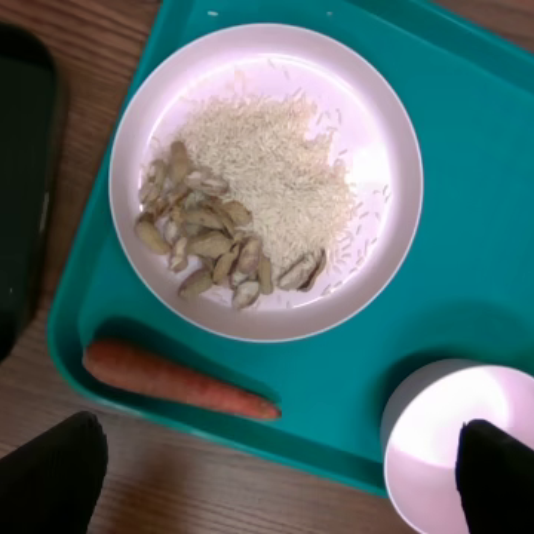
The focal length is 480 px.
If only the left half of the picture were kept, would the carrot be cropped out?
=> No
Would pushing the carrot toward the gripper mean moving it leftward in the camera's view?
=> No
